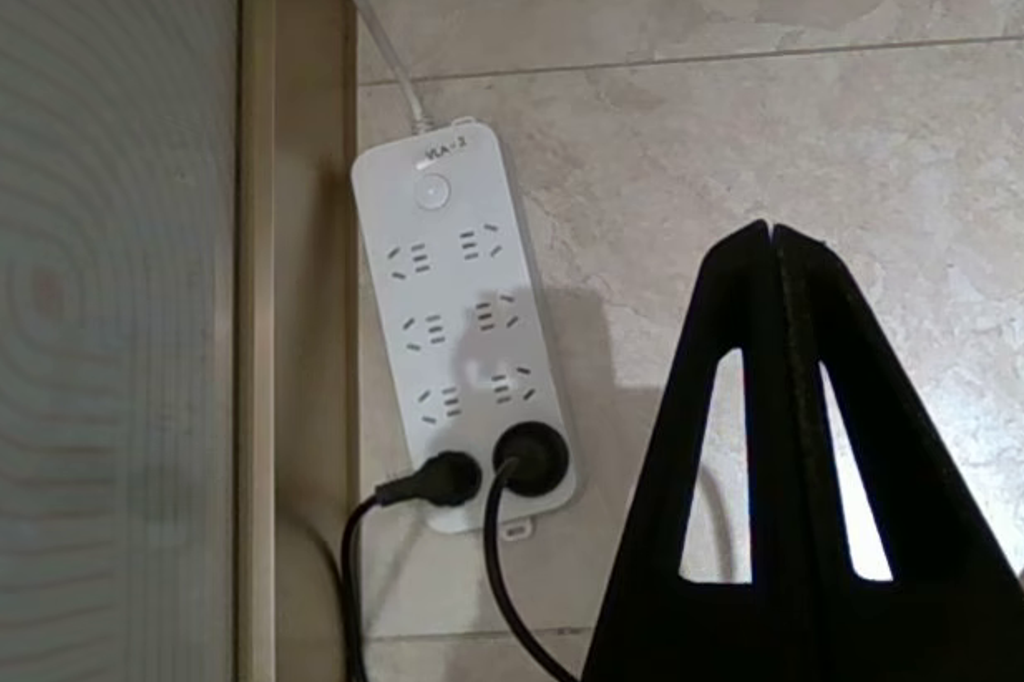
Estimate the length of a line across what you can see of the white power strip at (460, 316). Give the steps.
Physical size ≈ 18.0 cm
Opposite edges: (420, 135), (491, 451)
Size in pixels = √((491 - 420)² + (451 - 135)²) = 324 px
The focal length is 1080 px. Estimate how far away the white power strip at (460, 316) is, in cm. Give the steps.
Distance = focal length · physical size / size in pixels = 1080 · 18.0 / 324 = 60.0 cm
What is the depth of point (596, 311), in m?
0.618
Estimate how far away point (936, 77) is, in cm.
62.5
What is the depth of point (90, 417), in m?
0.393
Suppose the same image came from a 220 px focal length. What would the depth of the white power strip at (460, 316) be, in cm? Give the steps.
Distance = focal length · physical size / size in pixels = 220 · 18.0 / 324 = 12.2 cm
